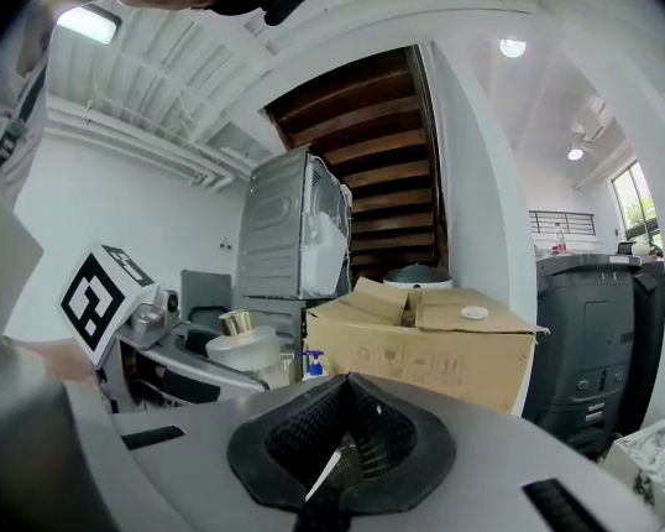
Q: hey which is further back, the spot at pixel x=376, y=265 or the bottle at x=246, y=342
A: spot at pixel x=376, y=265
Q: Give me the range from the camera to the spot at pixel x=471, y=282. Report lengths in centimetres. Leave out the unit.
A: 89.7
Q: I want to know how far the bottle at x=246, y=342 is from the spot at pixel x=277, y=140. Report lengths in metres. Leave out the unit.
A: 2.080
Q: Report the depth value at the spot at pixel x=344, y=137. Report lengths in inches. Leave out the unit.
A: 59.6
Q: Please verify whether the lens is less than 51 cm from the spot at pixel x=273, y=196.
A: no
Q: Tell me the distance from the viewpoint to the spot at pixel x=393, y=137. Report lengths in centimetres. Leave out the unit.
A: 140.1
